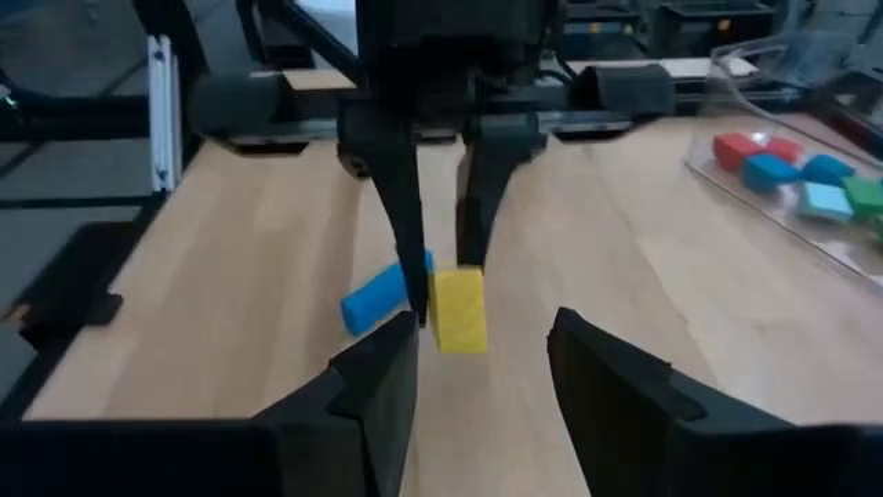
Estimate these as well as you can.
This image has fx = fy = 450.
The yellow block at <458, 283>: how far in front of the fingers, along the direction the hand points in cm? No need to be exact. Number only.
5
